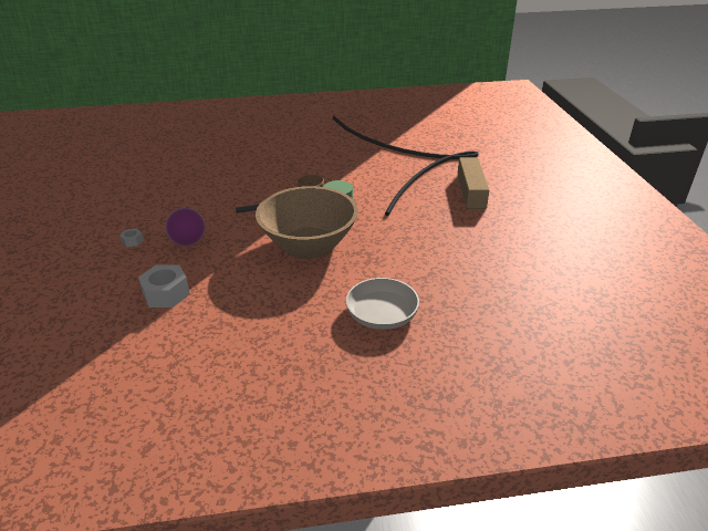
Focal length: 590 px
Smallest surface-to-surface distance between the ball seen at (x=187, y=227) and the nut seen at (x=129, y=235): 1.2 inches
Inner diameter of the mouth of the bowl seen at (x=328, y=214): 3.7 inches
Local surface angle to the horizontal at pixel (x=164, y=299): 90 degrees
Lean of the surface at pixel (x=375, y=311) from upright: 90 degrees
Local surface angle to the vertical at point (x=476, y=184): 89 degrees
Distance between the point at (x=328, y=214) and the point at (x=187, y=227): 5.8 inches
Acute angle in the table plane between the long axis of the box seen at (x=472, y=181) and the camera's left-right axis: 89 degrees
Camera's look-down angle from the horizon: 36 degrees
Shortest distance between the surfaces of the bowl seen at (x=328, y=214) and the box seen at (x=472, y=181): 5.4 inches
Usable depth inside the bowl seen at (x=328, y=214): 1.4 inches
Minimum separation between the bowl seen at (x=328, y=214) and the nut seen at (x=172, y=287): 3.3 inches
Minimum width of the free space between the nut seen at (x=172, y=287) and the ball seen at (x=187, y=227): 1.9 inches
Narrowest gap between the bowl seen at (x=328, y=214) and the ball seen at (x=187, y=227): 2.3 inches
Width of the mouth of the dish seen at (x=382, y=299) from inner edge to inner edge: 2.4 inches
